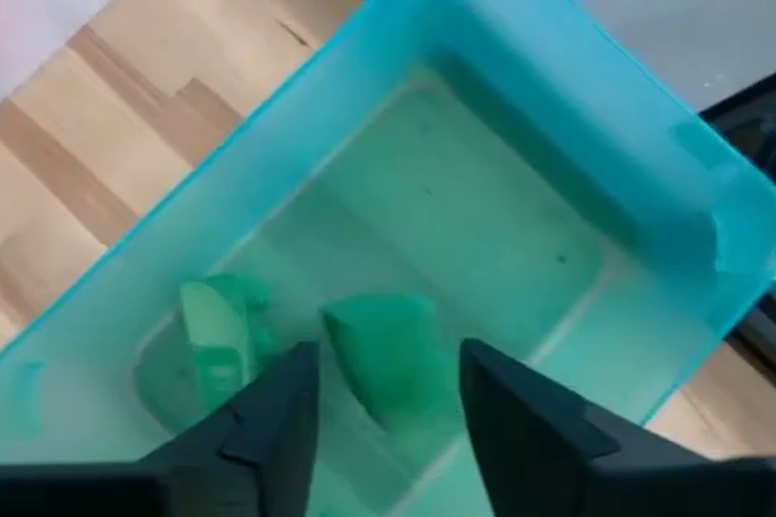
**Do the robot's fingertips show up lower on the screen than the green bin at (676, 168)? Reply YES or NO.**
YES

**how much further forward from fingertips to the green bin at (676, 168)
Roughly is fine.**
5 cm

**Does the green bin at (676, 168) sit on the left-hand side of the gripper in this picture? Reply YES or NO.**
NO

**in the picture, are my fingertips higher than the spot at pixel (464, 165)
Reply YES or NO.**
NO

